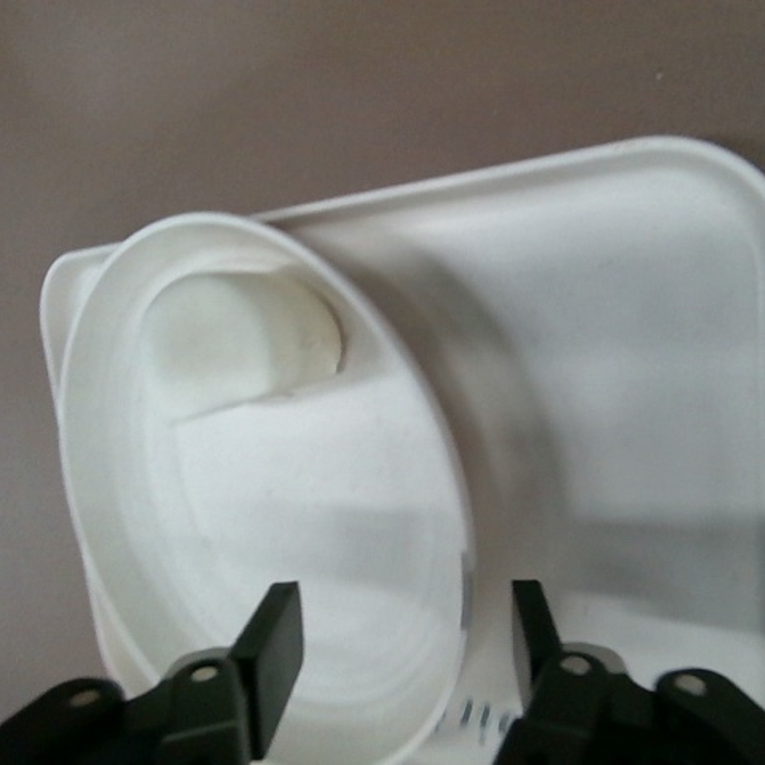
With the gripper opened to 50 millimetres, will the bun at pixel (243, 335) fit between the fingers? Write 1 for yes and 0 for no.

1

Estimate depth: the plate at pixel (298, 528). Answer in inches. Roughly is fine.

About 9 inches.

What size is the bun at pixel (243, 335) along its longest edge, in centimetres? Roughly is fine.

About 6 centimetres.

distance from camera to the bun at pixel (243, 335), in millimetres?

About 179 millimetres.

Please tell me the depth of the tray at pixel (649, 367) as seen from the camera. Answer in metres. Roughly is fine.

About 0.16 metres.

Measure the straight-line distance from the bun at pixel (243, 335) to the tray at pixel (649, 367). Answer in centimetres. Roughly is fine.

About 11 centimetres.

